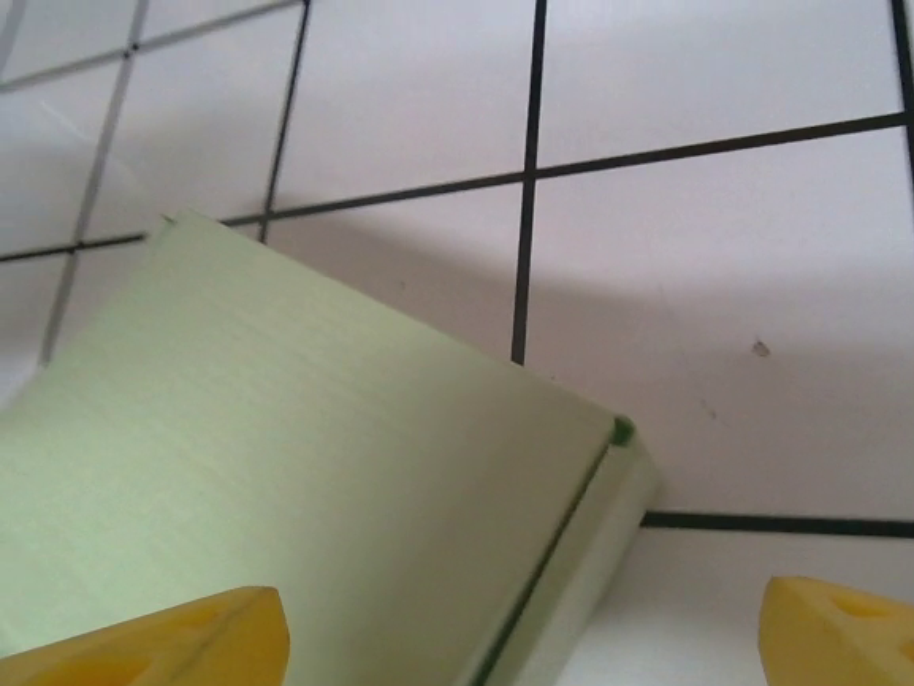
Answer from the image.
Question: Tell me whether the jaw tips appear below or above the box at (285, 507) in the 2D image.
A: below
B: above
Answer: A

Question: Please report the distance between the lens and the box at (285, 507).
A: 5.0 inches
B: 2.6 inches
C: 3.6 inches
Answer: A

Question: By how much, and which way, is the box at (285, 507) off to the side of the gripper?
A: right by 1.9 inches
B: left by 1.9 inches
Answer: B

